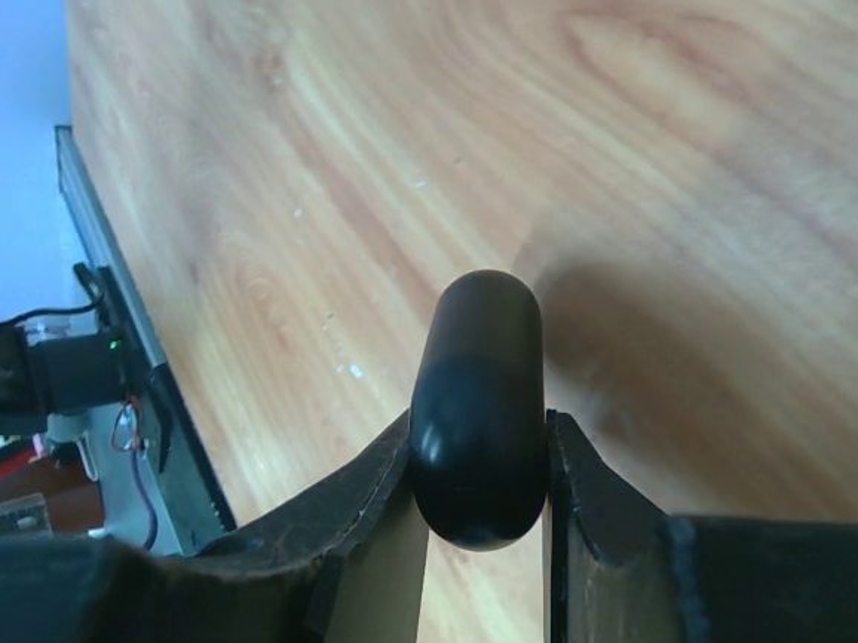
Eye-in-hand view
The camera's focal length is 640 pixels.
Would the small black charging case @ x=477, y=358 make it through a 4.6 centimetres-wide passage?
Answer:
yes
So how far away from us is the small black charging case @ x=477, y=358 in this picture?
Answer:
approximately 11.3 centimetres
